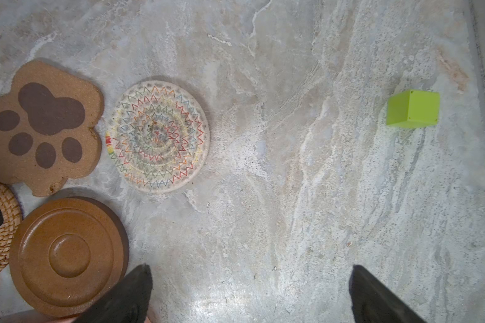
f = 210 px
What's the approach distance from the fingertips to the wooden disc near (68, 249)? 0.088m
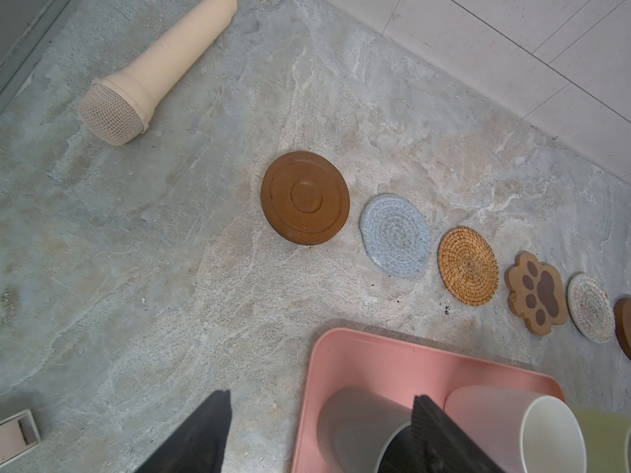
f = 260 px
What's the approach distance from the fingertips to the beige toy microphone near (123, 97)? 0.207m
